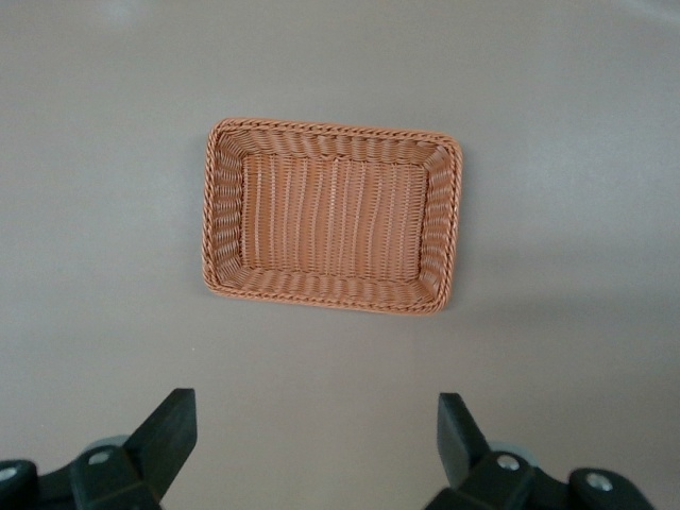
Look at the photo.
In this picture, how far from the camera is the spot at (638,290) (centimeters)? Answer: about 60.4 centimeters
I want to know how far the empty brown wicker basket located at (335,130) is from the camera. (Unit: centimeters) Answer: about 54.9 centimeters
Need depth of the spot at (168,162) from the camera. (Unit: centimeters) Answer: about 62.4 centimeters
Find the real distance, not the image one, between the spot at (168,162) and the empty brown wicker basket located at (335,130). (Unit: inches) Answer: about 10.5 inches
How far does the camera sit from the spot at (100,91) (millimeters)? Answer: about 619 millimeters
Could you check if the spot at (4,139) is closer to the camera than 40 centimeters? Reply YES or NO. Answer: NO
